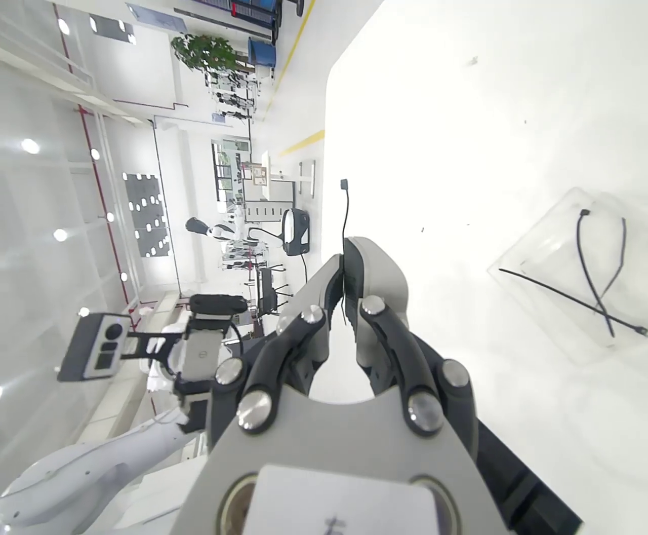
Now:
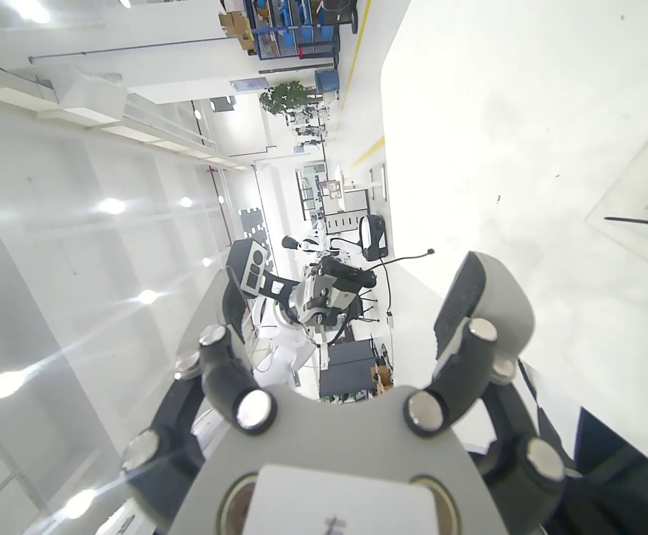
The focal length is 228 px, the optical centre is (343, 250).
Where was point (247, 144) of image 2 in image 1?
[145, 91]
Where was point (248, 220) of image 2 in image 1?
[137, 188]
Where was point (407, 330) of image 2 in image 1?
hidden
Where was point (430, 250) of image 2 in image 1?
hidden
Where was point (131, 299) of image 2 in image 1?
out of view
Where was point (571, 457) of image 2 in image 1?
hidden
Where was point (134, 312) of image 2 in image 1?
out of view
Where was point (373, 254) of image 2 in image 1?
[294, 249]
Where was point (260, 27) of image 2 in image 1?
out of view
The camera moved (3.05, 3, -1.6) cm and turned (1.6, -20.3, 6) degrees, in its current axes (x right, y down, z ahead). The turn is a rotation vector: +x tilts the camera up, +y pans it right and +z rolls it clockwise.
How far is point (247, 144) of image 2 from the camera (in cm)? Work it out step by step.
In image 1: (145, 91)
Lens distortion: small
Without the rotation = (145, 91) rotated by (-1.6, 20.3, -6) degrees = (248, 144)
Shift in x = 248 - 247 = 1 px, too small to triangulate
Estimated depth ~ 668.7 cm
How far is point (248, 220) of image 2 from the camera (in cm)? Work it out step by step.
In image 1: (137, 188)
Lens distortion: small
Without the rotation = (137, 188) rotated by (-1.6, 20.3, -6) degrees = (249, 220)
Shift in x = 249 - 248 = 1 px, too small to triangulate
Estimated depth ~ 715.3 cm
